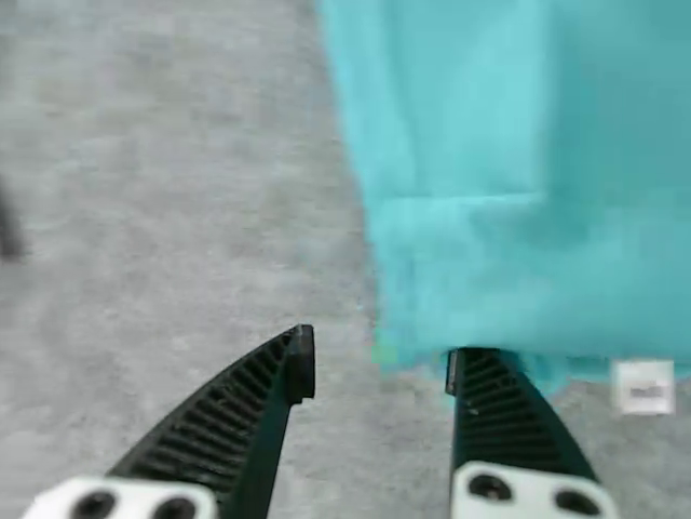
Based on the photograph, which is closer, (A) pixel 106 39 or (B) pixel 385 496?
(A) pixel 106 39

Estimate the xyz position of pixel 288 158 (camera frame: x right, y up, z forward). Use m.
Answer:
(-0.014, 0.030, 0.153)

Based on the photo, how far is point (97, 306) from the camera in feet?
0.575

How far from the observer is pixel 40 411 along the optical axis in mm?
189

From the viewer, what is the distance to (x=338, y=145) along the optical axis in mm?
150

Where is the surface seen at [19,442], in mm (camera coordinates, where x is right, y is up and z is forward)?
(-124, -74, 194)

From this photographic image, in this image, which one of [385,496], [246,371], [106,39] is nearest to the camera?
[246,371]

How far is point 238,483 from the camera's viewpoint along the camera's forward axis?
0.255 ft

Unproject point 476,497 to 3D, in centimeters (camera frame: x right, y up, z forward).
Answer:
(2.1, -3.6, 7.3)

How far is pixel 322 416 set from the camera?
17.2 centimetres

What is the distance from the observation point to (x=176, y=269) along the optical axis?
16.7 cm

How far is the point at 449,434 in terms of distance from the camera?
16.7cm

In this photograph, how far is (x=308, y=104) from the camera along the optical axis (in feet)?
0.485

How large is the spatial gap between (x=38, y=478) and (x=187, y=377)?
0.083 meters

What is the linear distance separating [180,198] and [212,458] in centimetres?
9.9

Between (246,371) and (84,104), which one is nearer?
(246,371)

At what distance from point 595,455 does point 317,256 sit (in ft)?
0.366

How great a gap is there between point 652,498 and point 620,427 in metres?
0.030

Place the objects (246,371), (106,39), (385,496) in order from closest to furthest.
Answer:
(246,371)
(106,39)
(385,496)

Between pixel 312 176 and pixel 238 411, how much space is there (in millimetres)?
79

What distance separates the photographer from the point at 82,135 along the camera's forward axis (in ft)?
0.529

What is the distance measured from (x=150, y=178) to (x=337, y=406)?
9.8 cm

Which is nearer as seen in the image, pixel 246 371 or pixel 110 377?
pixel 246 371
